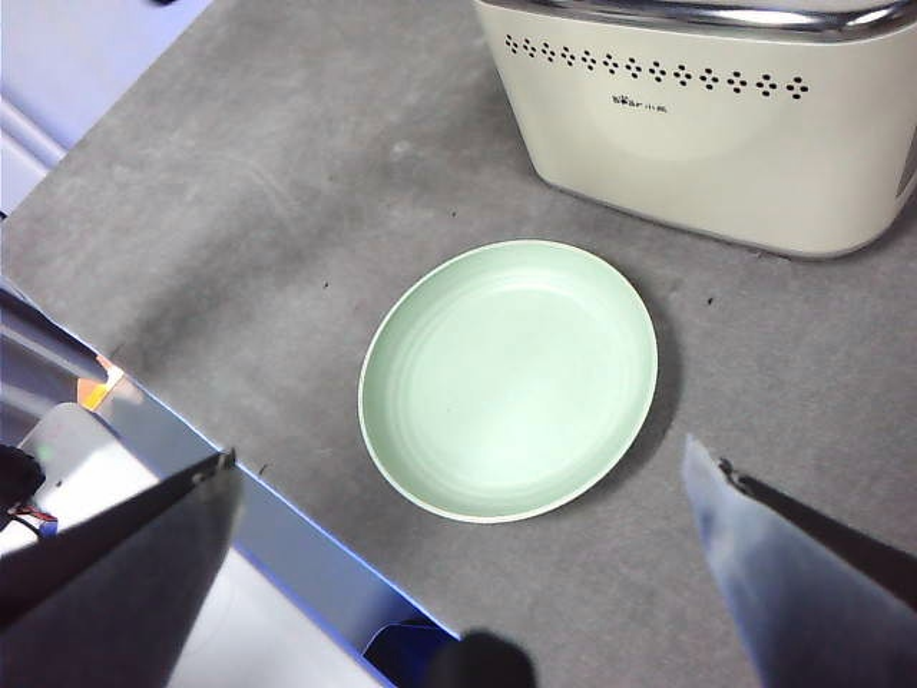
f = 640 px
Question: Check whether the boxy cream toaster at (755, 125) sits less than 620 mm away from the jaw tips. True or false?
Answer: True

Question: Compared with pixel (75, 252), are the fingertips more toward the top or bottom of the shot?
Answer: Bottom

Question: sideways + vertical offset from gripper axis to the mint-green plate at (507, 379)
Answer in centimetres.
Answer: Right 2.6 cm, then down 10.5 cm

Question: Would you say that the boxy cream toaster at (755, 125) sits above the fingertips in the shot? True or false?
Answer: True

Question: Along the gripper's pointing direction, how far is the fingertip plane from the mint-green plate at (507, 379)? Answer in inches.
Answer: 10.8 in

